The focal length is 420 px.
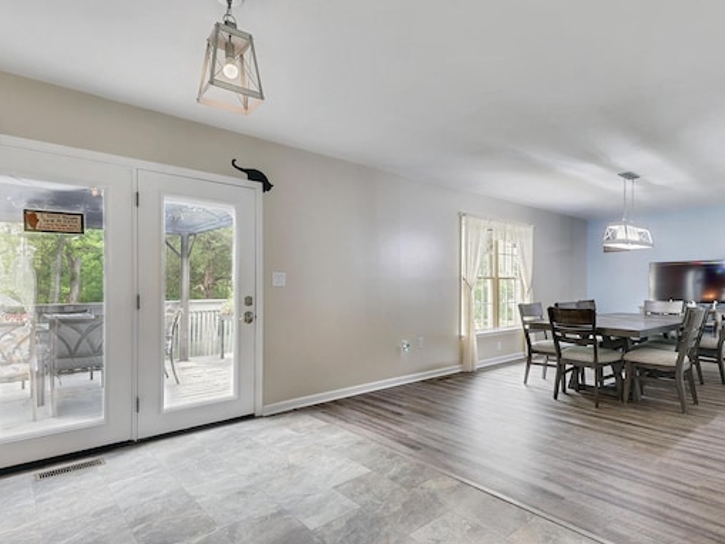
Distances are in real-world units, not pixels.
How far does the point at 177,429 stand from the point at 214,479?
0.94m

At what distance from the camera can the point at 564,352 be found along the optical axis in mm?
4268

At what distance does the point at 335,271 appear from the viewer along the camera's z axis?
4322 millimetres

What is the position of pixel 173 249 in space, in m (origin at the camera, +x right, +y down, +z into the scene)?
(-1.46, -0.17, 3.37)

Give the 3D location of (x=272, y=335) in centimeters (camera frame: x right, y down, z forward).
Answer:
(-80, 58, 386)

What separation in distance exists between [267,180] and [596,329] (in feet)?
11.1

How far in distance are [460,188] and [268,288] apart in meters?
3.07

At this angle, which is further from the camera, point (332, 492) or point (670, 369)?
point (670, 369)

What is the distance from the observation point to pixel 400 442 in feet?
10.2

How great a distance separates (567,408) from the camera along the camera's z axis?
381 cm

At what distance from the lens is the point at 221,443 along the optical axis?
124 inches

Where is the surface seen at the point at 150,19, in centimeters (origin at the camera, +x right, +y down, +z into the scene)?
(-105, -125, 220)

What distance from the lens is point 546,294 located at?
279 inches

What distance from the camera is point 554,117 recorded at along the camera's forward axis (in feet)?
10.5

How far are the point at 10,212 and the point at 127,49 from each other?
1295mm

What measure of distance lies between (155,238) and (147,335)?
728 millimetres

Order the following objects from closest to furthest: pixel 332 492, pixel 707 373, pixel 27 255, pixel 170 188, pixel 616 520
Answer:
1. pixel 616 520
2. pixel 332 492
3. pixel 27 255
4. pixel 170 188
5. pixel 707 373

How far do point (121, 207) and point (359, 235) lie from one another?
2.20 m

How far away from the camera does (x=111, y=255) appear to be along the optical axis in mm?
3091

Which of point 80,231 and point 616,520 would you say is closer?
point 616,520

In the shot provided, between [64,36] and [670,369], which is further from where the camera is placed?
[670,369]

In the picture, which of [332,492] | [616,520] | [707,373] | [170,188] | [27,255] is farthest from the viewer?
[707,373]

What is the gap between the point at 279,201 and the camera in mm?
3945
